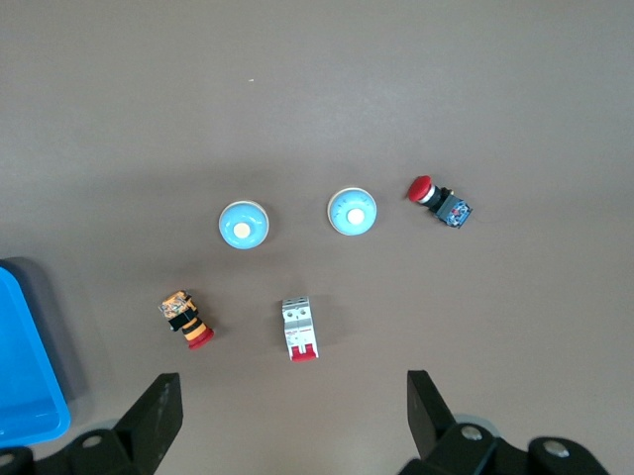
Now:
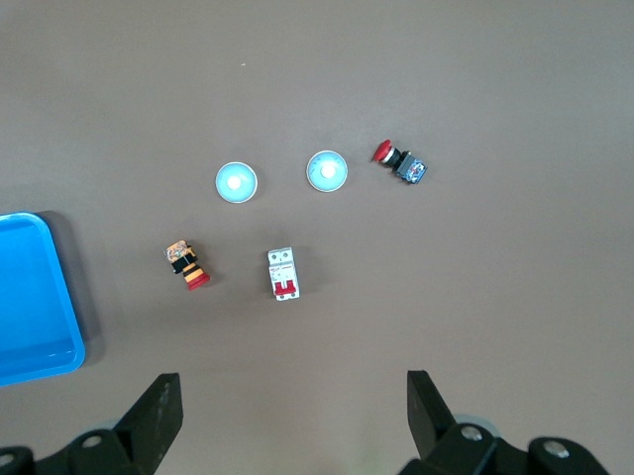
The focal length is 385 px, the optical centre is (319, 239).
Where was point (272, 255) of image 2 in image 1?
[288, 312]
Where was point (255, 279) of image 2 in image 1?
[266, 331]
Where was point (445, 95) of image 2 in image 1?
[496, 120]
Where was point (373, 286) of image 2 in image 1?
[401, 338]
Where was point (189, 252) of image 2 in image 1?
[189, 306]
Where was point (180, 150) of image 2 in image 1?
[175, 185]
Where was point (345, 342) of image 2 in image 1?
[366, 397]
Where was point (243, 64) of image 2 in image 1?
[251, 80]
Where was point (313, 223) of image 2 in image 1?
[334, 269]
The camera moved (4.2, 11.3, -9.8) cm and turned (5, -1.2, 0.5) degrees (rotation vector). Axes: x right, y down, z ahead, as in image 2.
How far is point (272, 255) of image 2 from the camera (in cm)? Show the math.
Match in image 1: (288, 312)
Lens distortion: small
Corrected for the turn = (288, 312) rotated by (-5, 1.2, -0.5) degrees = (296, 348)
Disparity in y = 348 − 255 = 93 px
Pixels from centre = 348 − 239 = 109 px
Depth = (focal length × move down − pixels from centre × move ahead) / disparity = (385 × 11.3 − 109 × (-9.8)) / 93 = (4350.5 − (-1068.2)) / 93 = 5418.7 / 93 = 58.3 cm
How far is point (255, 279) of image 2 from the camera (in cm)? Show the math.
Match in image 1: (266, 331)
Lens distortion: small
Corrected for the turn = (266, 331) rotated by (-5, 1.2, -0.5) degrees = (274, 368)
Disparity in y = 368 − 279 = 89 px
Pixels from centre = 368 − 239 = 129 px
Depth = (focal length × move down − pixels from centre × move ahead) / disparity = (385 × 11.3 − 129 × (-9.8)) / 89 = (4350.5 − (-1264.2)) / 89 = 5614.7 / 89 = 63.1 cm
